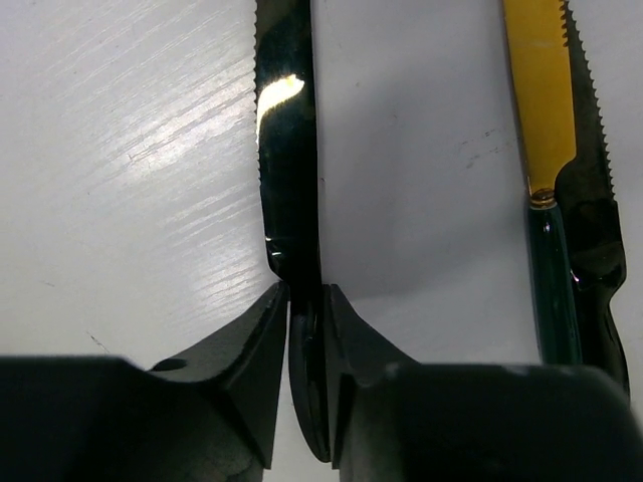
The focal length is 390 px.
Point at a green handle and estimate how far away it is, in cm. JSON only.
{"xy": [557, 323], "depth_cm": 14.3}
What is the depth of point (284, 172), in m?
0.125
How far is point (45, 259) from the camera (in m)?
0.148
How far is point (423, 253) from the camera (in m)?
0.142
